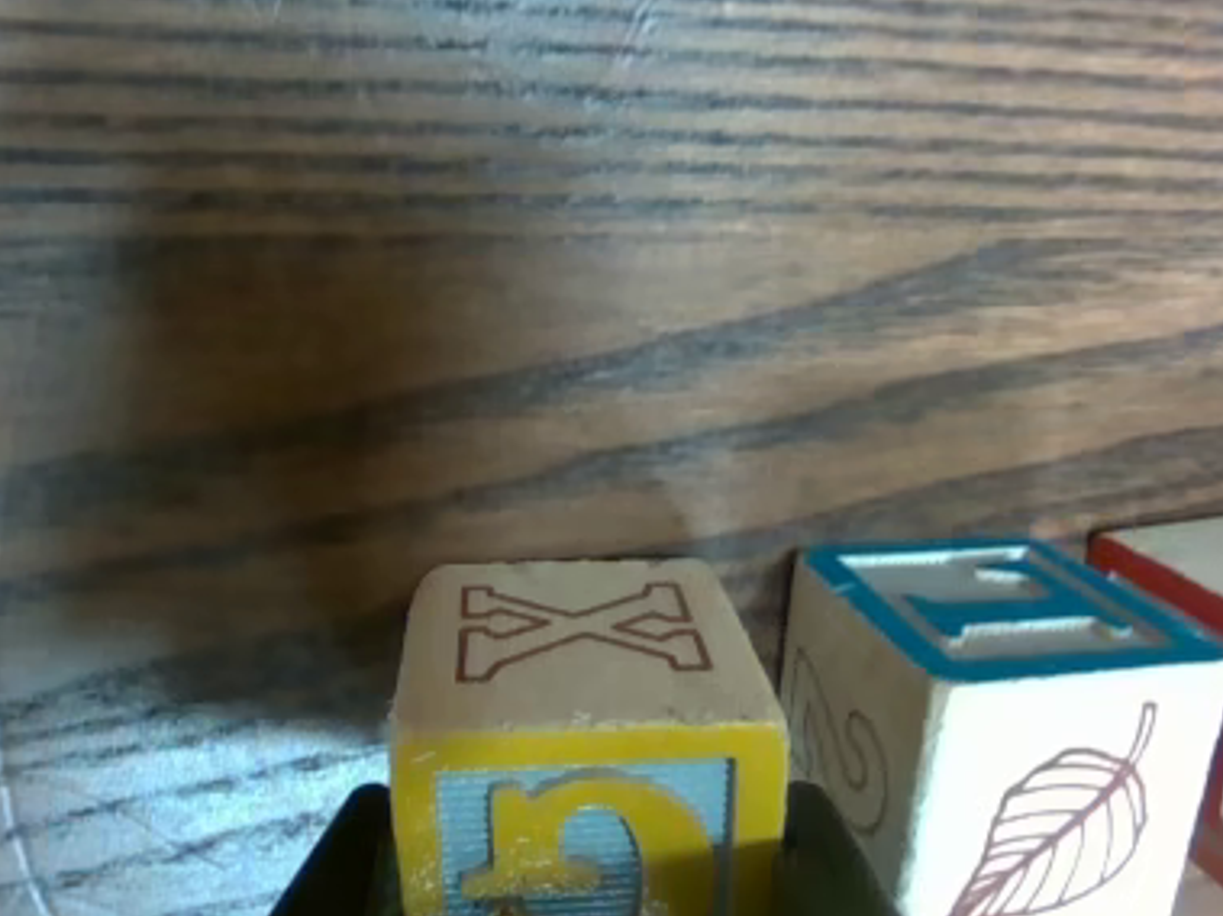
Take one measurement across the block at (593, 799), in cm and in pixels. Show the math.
Real span ~ 2.9 cm
Opposite edges: (395, 799), (785, 799)
Apparent span = 785 - 395 = 390 px
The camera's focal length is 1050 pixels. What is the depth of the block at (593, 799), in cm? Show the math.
Depth = focal length * real span / apparent span = 1050 * 2.9 / 390 = 7.8 cm
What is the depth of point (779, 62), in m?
0.095
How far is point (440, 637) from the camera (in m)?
0.090
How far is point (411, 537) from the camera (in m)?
0.102
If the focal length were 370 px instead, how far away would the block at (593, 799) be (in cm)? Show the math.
Depth = focal length * real span / apparent span = 370 * 2.9 / 390 = 2.8 cm
